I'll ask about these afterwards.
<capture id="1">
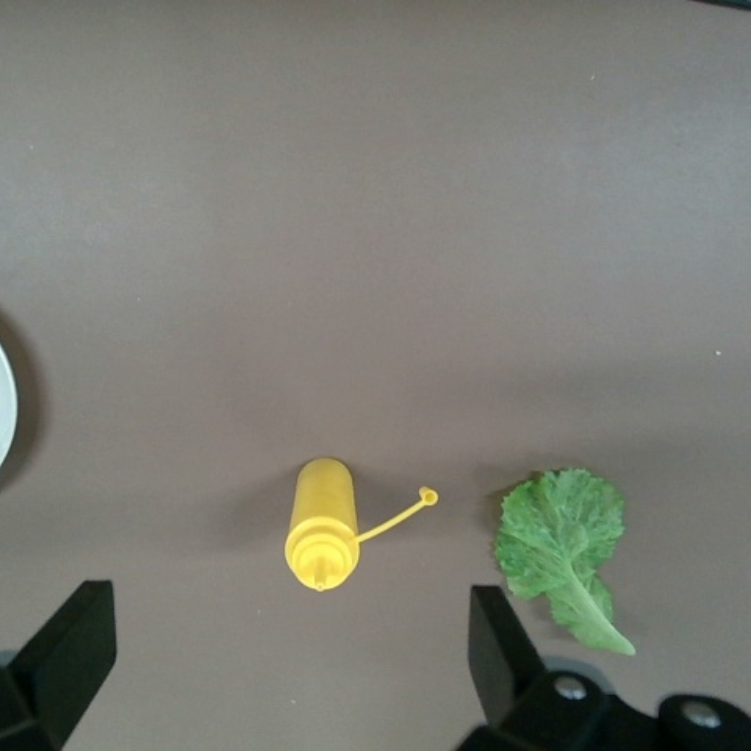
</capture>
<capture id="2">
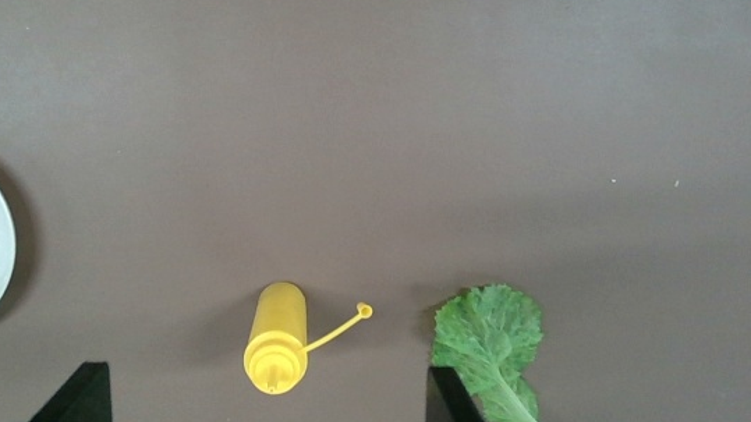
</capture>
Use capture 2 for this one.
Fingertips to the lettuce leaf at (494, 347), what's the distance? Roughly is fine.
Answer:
42 centimetres away.
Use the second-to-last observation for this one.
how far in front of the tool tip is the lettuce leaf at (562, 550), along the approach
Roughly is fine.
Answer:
Around 33 centimetres forward.
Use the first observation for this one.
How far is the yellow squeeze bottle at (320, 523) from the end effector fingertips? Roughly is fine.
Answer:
About 23 centimetres.
